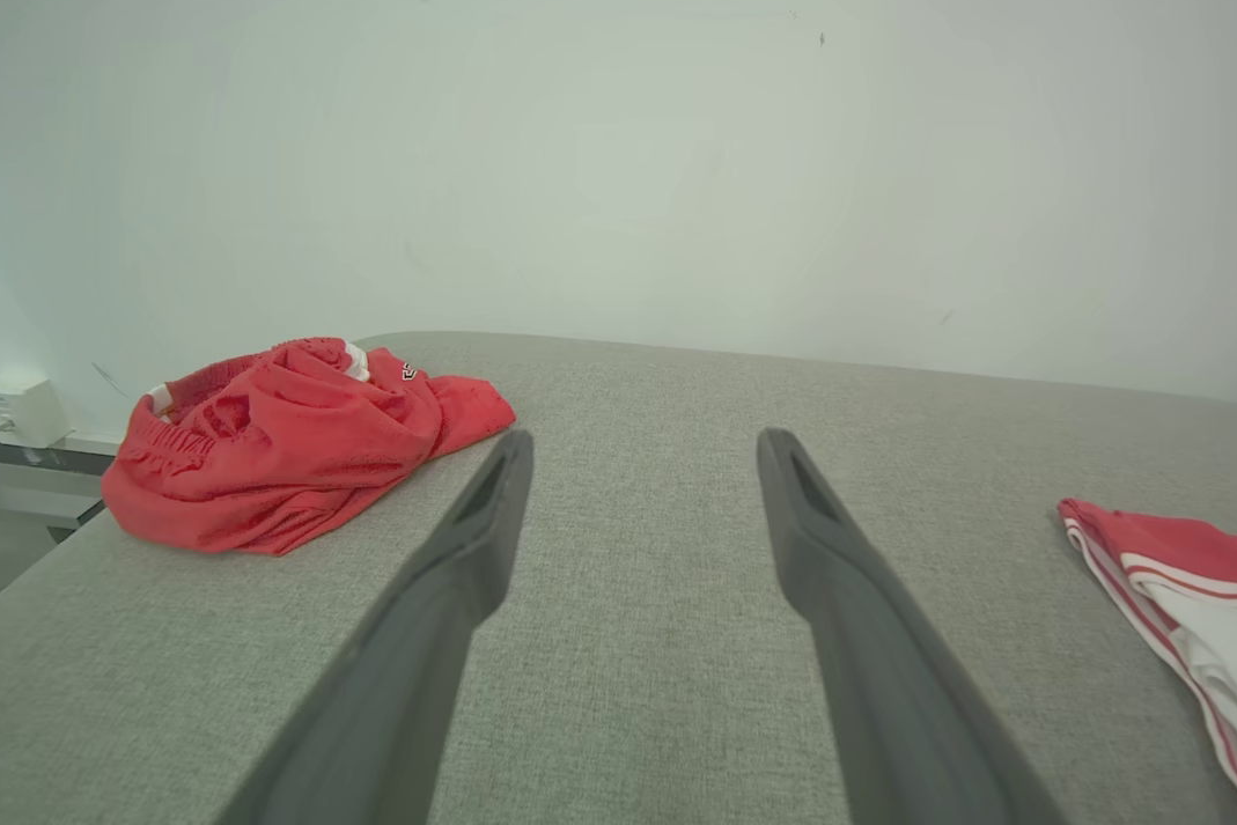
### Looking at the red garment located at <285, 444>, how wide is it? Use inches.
Roughly 3.5in

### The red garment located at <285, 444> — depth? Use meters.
Roughly 0.246m

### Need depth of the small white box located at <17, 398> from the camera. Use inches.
Roughly 28.6in

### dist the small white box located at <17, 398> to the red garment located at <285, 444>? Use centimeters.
Roughly 85.2cm

